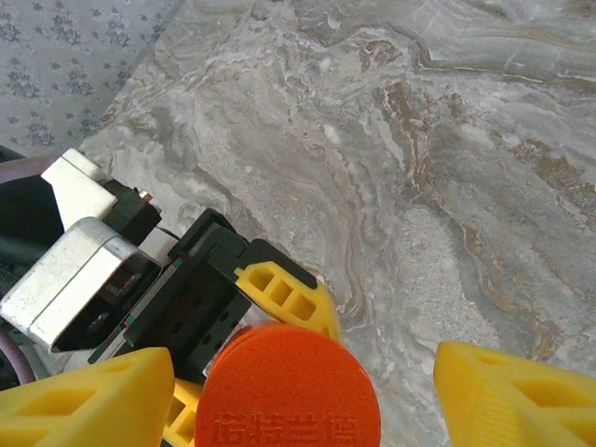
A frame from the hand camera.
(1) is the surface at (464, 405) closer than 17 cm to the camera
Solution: yes
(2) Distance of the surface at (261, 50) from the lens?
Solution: 53.6 cm
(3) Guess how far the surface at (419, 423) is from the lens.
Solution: 29.6 cm
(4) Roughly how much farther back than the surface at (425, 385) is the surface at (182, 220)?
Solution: 17.4 cm
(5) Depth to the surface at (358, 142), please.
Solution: 41.3 cm
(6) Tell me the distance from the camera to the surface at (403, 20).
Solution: 45.0 cm
